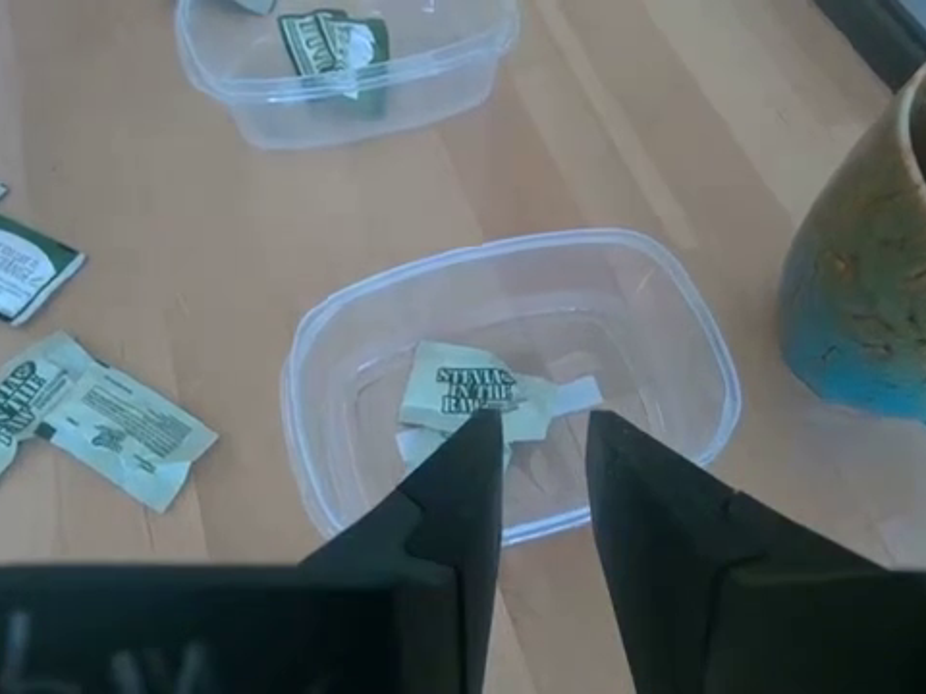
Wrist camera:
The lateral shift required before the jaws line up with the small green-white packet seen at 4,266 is 213 millimetres left.
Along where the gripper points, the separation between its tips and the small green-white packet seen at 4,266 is 162 millimetres.
